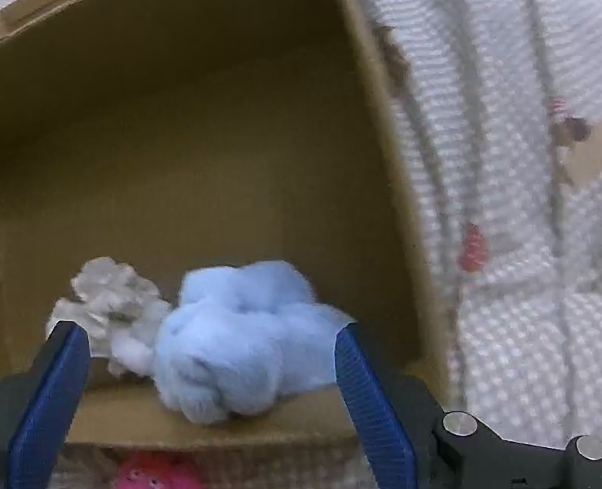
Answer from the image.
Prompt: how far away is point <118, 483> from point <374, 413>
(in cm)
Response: I'd say 15.9 cm.

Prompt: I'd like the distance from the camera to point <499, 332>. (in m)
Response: 0.208 m, roughly.

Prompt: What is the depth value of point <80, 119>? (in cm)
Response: 28.4 cm from the camera.

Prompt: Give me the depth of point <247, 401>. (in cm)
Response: That's 15.5 cm.

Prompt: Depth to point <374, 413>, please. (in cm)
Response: That's 9.2 cm.

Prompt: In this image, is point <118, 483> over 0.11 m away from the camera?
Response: yes

